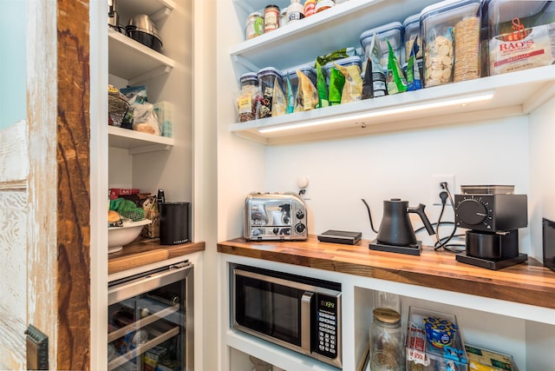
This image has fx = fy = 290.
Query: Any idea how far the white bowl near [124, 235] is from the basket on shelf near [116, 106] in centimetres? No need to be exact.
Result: 49 cm
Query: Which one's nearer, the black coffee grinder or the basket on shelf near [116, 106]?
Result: The black coffee grinder
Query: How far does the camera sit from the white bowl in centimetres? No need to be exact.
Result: 106 cm
